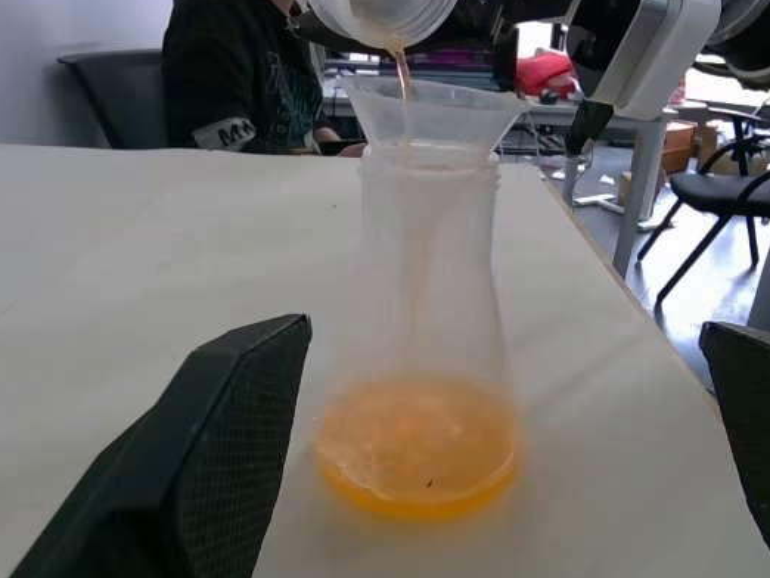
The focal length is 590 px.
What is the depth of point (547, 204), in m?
0.573
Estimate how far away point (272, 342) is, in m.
0.083
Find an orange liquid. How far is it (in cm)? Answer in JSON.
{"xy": [418, 446], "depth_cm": 24.0}
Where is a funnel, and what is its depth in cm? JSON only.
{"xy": [477, 121], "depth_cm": 16.7}
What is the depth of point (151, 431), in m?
0.062
